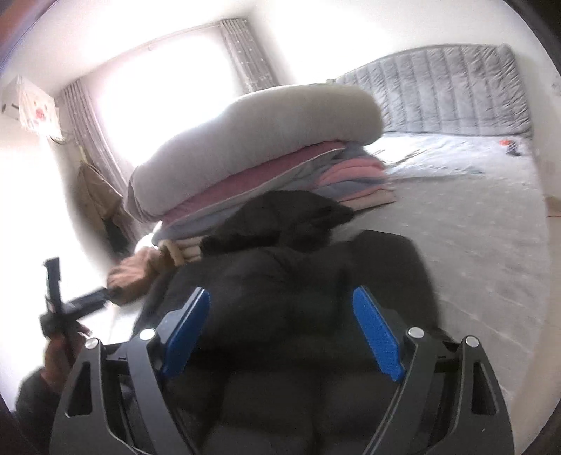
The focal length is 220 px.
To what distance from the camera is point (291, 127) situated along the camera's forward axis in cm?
54.7

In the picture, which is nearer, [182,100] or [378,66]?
[378,66]

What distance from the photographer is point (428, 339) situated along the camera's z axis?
6.3 centimetres

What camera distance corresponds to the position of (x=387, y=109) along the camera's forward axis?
131.4 centimetres

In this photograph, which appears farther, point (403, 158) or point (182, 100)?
point (182, 100)

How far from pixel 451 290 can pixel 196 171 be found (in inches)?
27.59

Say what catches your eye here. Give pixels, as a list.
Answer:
- grey padded headboard (448, 90)

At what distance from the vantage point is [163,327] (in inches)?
3.06

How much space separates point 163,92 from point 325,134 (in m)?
2.431

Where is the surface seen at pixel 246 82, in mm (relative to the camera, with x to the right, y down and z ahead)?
(-436, -1892, 2186)

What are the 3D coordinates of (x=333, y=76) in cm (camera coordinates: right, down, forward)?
(50.7, -155.1, 165.4)

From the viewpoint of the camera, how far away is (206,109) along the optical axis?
85.82 inches

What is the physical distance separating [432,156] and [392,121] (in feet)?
2.279

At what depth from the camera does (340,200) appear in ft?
2.086

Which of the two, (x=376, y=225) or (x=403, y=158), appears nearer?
(x=376, y=225)

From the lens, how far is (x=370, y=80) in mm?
1312

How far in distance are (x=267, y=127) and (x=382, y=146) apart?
1049mm

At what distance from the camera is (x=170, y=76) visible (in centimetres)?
182.1
